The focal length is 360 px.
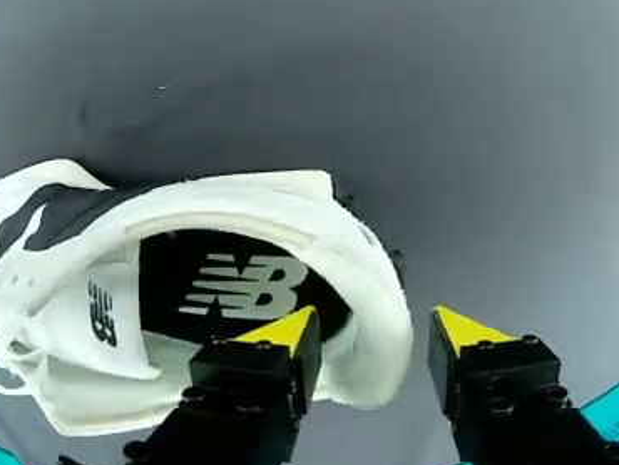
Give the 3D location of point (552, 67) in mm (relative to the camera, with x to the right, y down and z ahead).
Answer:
(176, -117, 193)

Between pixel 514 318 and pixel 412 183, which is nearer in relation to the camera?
pixel 412 183

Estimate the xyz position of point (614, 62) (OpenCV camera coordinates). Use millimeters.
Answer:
(267, -143, 198)

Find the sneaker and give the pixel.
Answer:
[146,286]

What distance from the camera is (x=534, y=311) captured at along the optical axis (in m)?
0.22

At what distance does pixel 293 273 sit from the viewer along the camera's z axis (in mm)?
157

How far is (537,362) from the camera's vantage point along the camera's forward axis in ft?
0.24

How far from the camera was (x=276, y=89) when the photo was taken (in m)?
0.18

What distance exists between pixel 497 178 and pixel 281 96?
14.4cm

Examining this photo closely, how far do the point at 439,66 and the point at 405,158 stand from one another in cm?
6.2

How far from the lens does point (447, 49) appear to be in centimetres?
18.3

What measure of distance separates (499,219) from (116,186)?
0.24m

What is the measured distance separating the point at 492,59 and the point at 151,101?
21.3 centimetres

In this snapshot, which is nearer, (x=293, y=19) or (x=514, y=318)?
(x=293, y=19)

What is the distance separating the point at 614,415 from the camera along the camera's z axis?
0.736ft

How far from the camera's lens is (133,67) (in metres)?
0.17

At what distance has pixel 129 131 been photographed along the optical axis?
0.576 ft

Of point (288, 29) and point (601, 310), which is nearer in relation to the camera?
point (288, 29)
